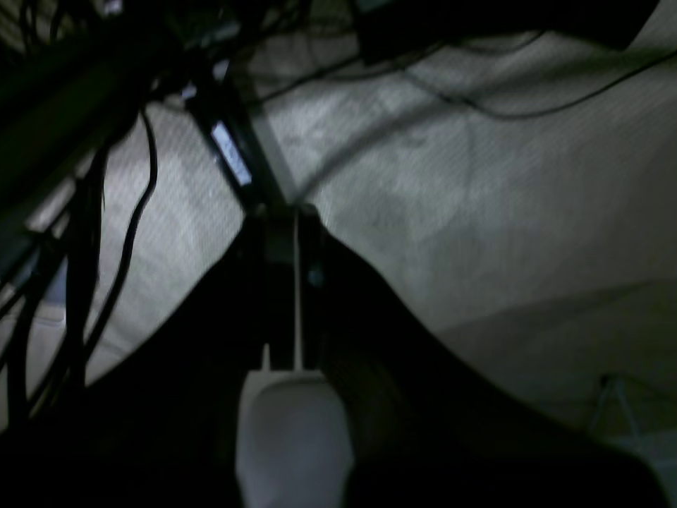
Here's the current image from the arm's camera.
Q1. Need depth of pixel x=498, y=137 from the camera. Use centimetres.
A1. 51.5cm

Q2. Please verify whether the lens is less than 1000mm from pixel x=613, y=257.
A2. yes

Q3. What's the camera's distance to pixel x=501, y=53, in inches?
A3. 17.8in

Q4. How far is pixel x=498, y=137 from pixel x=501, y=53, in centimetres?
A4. 10.3cm

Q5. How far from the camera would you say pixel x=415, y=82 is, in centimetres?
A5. 47.0cm

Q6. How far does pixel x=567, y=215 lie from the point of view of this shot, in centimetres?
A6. 59.1cm

